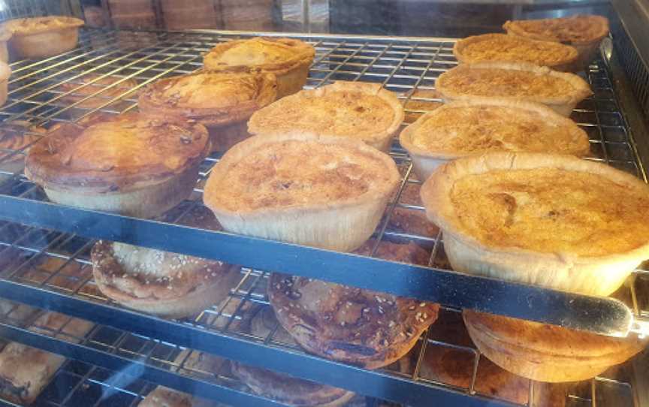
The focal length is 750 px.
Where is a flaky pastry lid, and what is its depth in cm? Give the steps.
Pixel: (537, 110)
Edges: (402, 131), (585, 132)
Size in pixels = √((585 − 402)² + (132 − 131)²) = 183 px
Actual size ≈ 12.0 cm
Distance = focal length × actual size ÷ size in pixels = 750 × 12.0 ÷ 183 = 49.2 cm
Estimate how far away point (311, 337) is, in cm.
43.9
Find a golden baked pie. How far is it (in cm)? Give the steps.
Pixel: (489, 132)
Edges: (399, 138), (585, 132)
Size in pixels = √((585 − 399)² + (138 − 132)²) = 186 px
Actual size ≈ 12.0 cm
Distance = focal length × actual size ÷ size in pixels = 750 × 12.0 ÷ 186 = 48.4 cm
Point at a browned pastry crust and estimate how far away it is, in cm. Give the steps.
Pixel: (302, 190)
Edges: (206, 187), (392, 191)
Size in pixels = √((392 − 206)² + (191 − 187)²) = 186 px
Actual size ≈ 10.6 cm
Distance = focal length × actual size ÷ size in pixels = 750 × 10.6 ÷ 186 = 42.7 cm
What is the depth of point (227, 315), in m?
0.520
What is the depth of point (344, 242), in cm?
41.9
